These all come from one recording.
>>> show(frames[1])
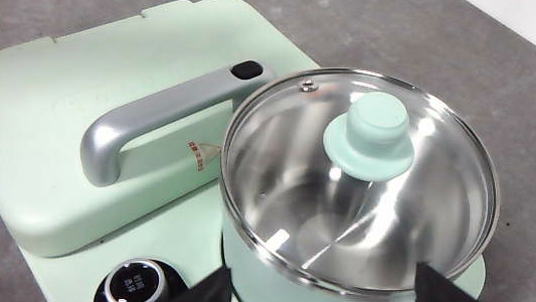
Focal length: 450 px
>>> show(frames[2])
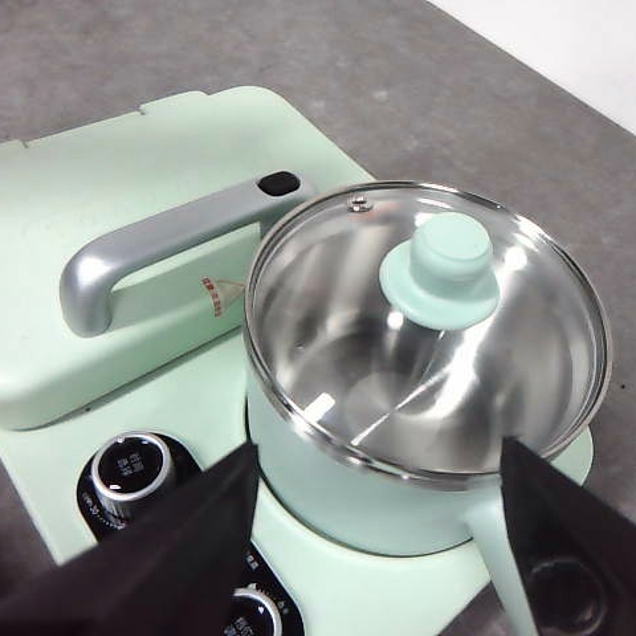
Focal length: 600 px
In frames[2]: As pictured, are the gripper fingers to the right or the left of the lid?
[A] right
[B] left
B
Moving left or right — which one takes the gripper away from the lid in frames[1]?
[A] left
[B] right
A
